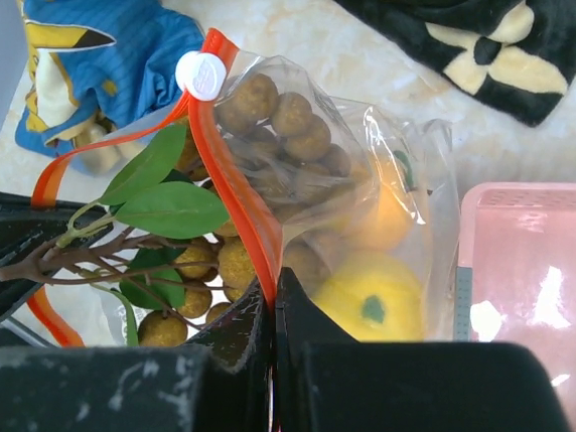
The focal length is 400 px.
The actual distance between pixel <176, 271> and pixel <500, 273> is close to 29.4 cm.
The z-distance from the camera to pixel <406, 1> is 36.8 cm.
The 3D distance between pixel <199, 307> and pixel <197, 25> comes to 40.2 cm.
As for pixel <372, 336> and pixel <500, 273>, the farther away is pixel <500, 273>.
